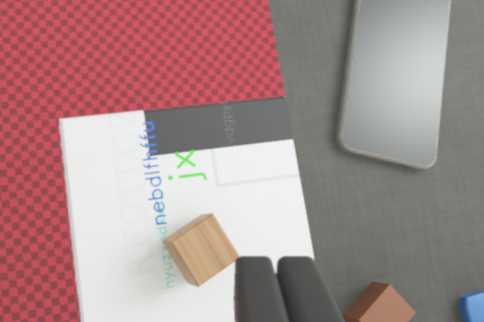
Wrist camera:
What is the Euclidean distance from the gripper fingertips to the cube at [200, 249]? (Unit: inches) Approximately 7.9 in
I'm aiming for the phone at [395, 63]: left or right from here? Right
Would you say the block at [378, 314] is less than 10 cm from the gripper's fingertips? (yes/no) No
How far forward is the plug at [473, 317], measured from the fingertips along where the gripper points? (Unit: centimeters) Approximately 20.0 cm
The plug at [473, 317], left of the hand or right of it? Right
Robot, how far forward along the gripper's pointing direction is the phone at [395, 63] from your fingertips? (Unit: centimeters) Approximately 28.6 cm
